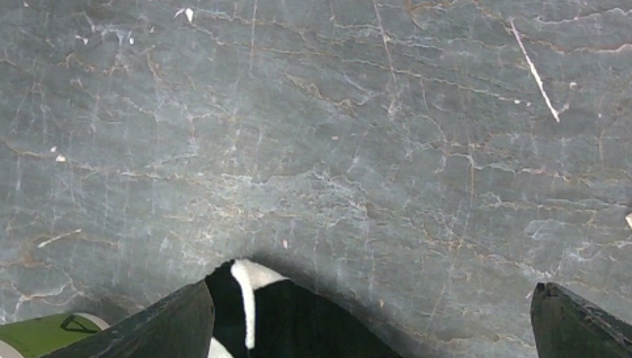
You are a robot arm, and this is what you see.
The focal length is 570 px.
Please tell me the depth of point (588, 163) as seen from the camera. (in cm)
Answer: 33.3 centimetres
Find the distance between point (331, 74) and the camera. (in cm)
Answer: 36.5 centimetres
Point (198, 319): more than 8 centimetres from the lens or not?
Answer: Yep
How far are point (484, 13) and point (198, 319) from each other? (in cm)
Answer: 28.1 centimetres
